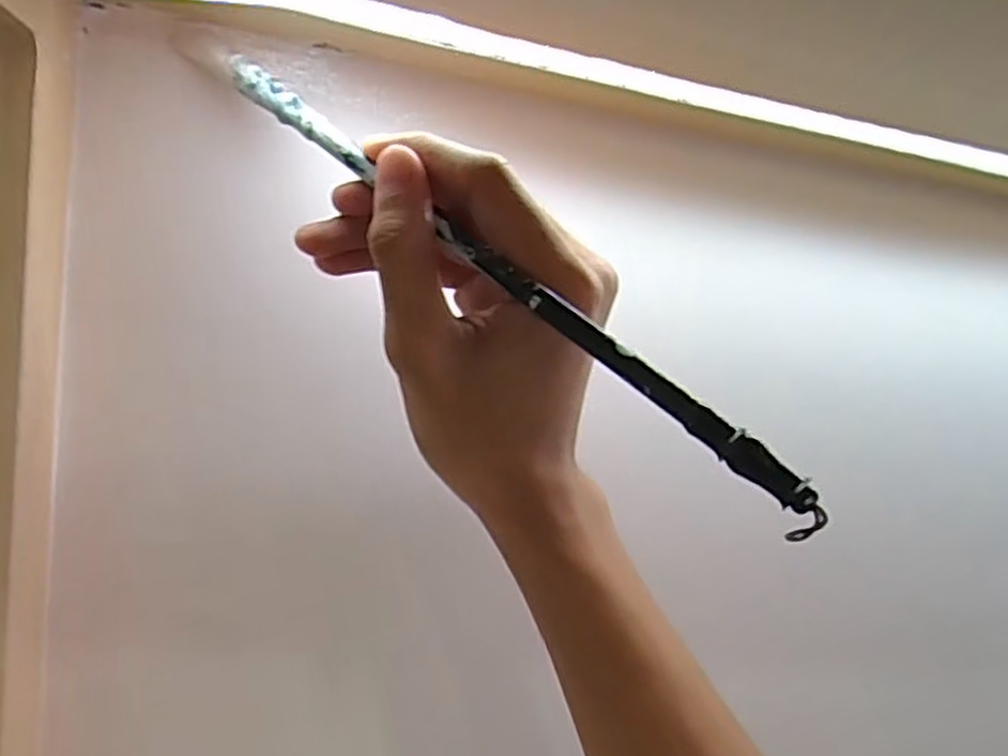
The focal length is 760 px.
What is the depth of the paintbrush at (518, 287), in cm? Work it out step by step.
Opposite edges: (239, 56), (823, 528)
Physical size across the view ≈ 22.6 cm
Size in pixels = √((823 − 239)² + (528 − 56)²) = 751 px
Distance = focal length × physical size / size in pixels = 760 × 22.6 / 751 = 22.9 cm
